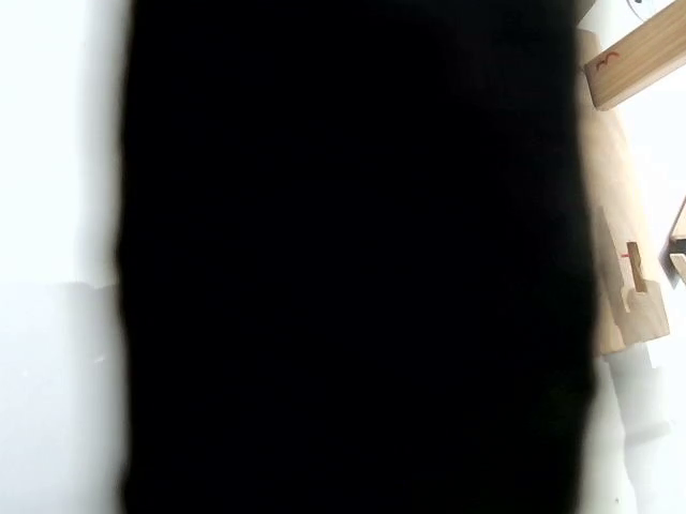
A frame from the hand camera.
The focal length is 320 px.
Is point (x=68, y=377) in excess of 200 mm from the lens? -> No.
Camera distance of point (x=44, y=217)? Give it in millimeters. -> 133 mm.
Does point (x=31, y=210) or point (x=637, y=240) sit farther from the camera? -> Point (x=637, y=240).
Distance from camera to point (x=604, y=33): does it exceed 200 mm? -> Yes.
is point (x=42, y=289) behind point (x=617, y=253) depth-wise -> No.
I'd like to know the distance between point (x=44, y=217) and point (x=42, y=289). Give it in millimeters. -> 30 mm.
